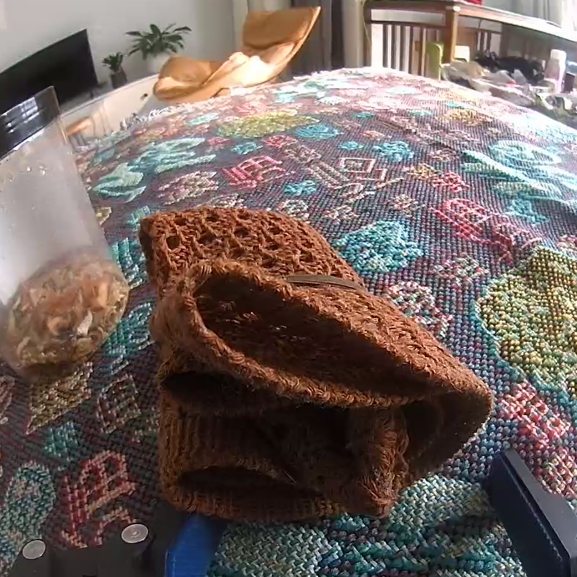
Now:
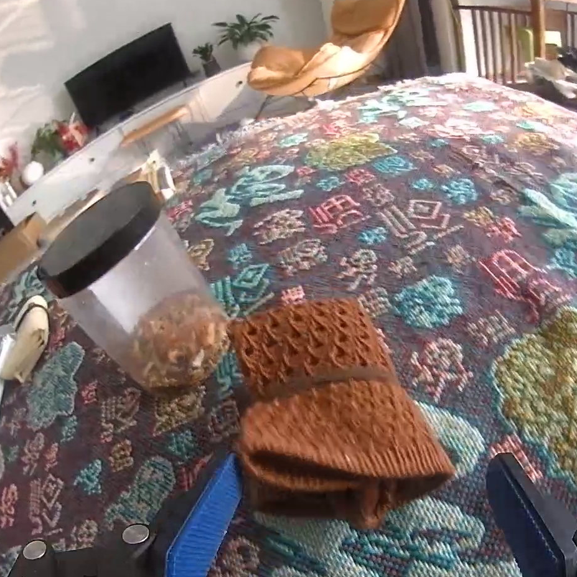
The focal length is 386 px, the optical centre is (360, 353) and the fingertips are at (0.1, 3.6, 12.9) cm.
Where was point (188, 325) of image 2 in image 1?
[74, 287]
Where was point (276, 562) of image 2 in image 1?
out of view
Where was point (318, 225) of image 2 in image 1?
[235, 183]
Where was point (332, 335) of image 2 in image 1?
[292, 238]
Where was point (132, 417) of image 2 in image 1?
[3, 414]
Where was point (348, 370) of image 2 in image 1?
[320, 276]
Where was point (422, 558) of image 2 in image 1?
[447, 565]
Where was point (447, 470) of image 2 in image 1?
[484, 391]
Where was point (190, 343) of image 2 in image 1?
[76, 307]
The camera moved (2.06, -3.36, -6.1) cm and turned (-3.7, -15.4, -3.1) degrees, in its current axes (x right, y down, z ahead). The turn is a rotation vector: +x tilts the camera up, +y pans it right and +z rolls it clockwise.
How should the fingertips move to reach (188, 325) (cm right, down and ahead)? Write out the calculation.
Same point in image 1: (74, 287)
Lens distortion: too large to triangulate
Depth ≈ 21.1 cm
Right of the camera ≈ -10.1 cm
Down from the camera ≈ -1.7 cm
From the fingertips = (right, down, depth) - fingertips = (-10.1, -1.7, 21.1) - (0.1, 3.6, 12.9) = (-10.2, -5.3, 8.2) cm
Would closing now pinch that exact spot? no
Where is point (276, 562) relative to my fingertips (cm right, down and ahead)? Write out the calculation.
Same point in image 1: out of view, so can't triangulate
Depth ≈ 16.2 cm
Right of the camera ≈ -4.0 cm
Down from the camera ≈ 10.0 cm
From the fingertips = (right, down, depth) - fingertips = (-4.0, 10.0, 16.2) - (0.1, 3.6, 12.9) = (-4.1, 6.4, 3.3) cm
Would closing now pinch that exact spot? no
